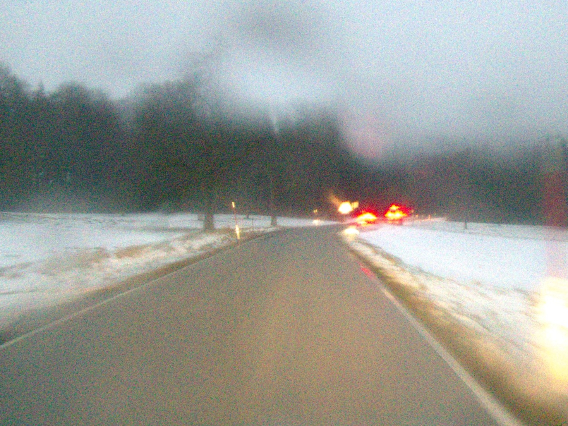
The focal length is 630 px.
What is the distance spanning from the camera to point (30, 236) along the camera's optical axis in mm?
29890

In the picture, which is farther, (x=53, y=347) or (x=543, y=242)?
(x=53, y=347)

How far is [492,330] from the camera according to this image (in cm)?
853

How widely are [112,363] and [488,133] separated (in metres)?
4.52

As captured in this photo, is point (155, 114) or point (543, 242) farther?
point (155, 114)

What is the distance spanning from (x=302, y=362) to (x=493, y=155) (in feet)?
9.35

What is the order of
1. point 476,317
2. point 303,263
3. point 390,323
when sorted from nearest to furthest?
point 390,323
point 476,317
point 303,263

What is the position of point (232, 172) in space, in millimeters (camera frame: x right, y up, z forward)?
(-3633, 2759, 44587)

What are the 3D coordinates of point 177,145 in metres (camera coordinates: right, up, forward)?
(-7.85, 4.75, 47.05)

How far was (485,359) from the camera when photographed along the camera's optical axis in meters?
6.73

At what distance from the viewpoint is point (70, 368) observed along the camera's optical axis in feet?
21.0

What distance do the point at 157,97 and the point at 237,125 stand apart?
688 cm

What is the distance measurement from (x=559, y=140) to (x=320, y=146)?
167ft

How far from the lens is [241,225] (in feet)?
125

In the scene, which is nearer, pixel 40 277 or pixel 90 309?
pixel 90 309

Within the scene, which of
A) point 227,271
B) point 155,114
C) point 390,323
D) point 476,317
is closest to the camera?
point 390,323

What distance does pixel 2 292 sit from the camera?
12446 millimetres

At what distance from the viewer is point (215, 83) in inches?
1693

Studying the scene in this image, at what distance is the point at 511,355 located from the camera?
6736 millimetres

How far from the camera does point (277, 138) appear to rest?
143ft

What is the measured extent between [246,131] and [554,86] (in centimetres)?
4186

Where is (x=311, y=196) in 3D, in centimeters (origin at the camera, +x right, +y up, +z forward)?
(253, 146, 5679)

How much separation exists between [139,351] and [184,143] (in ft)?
119
